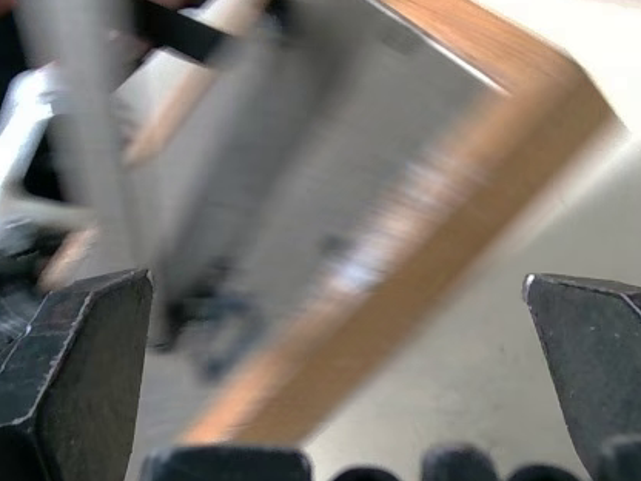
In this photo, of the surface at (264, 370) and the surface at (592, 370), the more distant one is the surface at (264, 370).
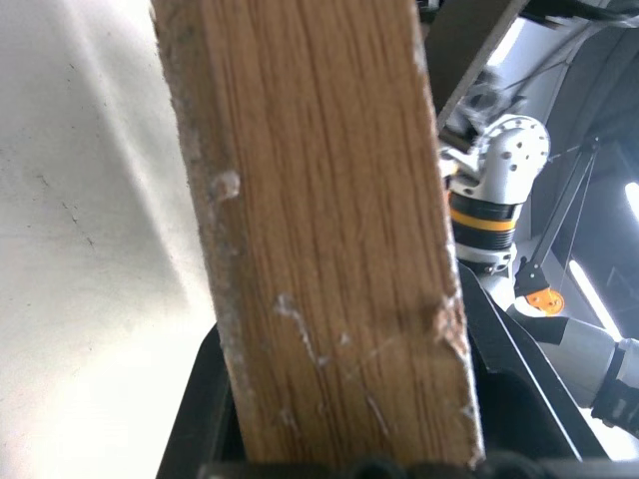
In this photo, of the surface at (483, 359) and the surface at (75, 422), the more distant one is the surface at (75, 422).
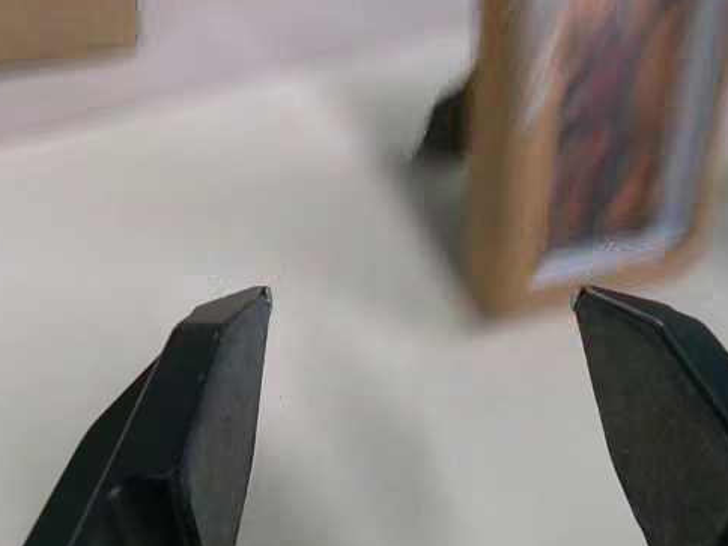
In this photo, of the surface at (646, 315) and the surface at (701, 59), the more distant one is the surface at (701, 59).
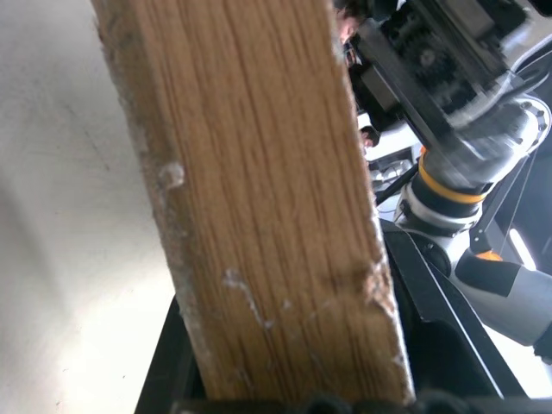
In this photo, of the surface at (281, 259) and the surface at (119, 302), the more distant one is the surface at (119, 302).
